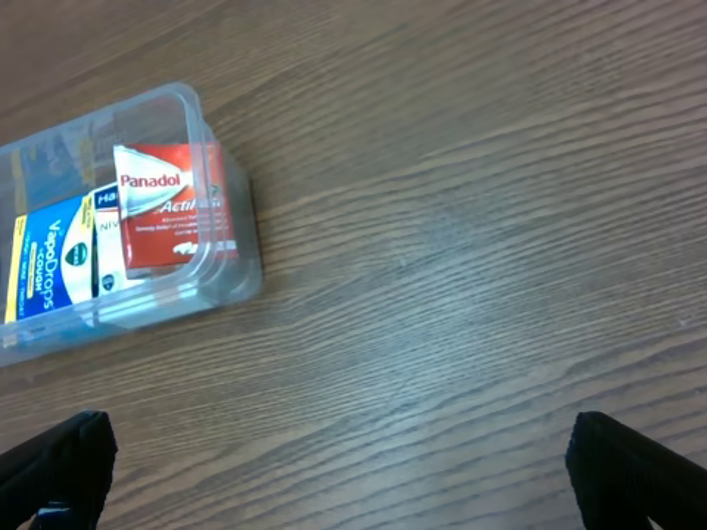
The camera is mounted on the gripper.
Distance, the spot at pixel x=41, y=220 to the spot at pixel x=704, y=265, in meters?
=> 0.476 m
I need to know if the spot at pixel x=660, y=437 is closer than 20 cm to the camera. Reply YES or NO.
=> NO
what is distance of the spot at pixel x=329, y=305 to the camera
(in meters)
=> 0.341 m
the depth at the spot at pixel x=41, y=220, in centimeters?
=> 38.1 cm
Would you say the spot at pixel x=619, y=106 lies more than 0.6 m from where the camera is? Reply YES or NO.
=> NO
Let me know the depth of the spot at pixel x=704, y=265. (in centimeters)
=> 29.0 cm
